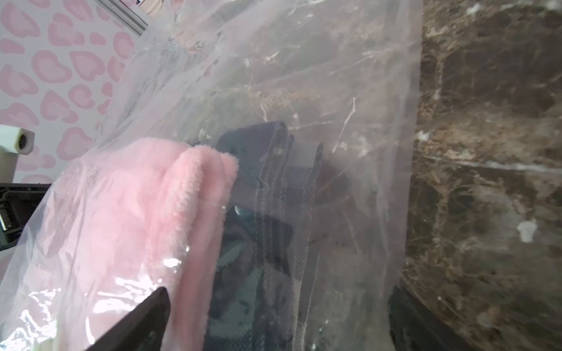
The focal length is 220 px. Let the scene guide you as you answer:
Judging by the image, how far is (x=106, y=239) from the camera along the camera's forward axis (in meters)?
0.14

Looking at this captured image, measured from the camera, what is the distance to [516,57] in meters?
0.15

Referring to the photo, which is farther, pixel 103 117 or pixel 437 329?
pixel 103 117

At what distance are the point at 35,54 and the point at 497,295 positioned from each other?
2.931 feet

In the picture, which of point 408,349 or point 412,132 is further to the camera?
point 412,132

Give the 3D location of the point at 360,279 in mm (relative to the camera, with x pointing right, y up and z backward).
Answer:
(57, -70, -159)

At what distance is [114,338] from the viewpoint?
0.219 feet

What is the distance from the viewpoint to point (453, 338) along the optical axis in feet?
0.21

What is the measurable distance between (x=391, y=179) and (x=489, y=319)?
89 millimetres

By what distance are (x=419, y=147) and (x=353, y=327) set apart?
0.13 m

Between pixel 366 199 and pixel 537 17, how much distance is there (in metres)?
0.16

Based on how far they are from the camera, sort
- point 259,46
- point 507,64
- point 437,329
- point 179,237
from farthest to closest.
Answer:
point 259,46 → point 507,64 → point 179,237 → point 437,329

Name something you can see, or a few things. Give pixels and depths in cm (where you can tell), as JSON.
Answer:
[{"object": "blanket", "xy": [129, 215]}, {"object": "bag", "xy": [306, 62], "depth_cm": 26.6}]

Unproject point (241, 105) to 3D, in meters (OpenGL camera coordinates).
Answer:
(-0.057, 0.094, -0.313)

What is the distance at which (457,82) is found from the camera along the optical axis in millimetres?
167

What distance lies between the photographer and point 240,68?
0.35m

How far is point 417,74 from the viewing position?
0.608ft

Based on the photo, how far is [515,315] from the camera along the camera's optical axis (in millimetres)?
116
